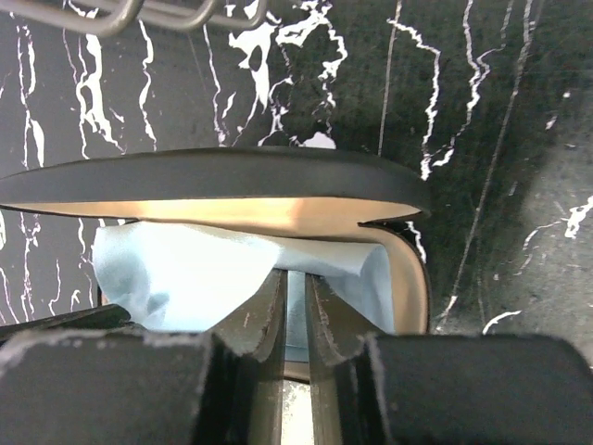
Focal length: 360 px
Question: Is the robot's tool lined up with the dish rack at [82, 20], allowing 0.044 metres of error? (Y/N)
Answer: N

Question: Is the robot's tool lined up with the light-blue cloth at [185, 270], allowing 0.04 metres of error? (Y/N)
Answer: N

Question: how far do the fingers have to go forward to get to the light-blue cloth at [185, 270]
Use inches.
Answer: Around 0.4 inches to go.

